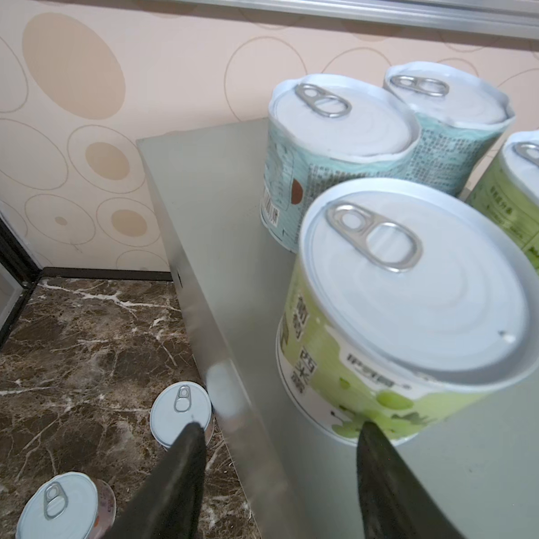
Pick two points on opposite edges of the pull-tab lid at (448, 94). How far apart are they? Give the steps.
Physical size ≈ 7.4 cm
Endpoints: (387, 70), (511, 120)
Apparent size = √((511 − 387)² + (120 − 70)²) = 134 px
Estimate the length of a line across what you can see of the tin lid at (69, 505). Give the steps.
Physical size ≈ 7.4 cm
Endpoints: (25, 505), (97, 505)
Apparent size = 97 − 25 = 72 px
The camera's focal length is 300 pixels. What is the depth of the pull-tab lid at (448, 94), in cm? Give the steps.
Depth = focal length × physical size / apparent size = 300 × 7.4 / 134 = 16.6 cm
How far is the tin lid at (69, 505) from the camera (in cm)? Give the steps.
Depth = focal length × physical size / apparent size = 300 × 7.4 / 72 = 30.8 cm
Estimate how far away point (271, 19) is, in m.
0.33
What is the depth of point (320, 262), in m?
0.09
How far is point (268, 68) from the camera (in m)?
0.36
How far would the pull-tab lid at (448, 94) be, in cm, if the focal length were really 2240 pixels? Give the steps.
Depth = focal length × physical size / apparent size = 2240 × 7.4 / 134 = 123.7 cm
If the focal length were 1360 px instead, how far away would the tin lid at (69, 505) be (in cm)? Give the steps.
Depth = focal length × physical size / apparent size = 1360 × 7.4 / 72 = 139.8 cm
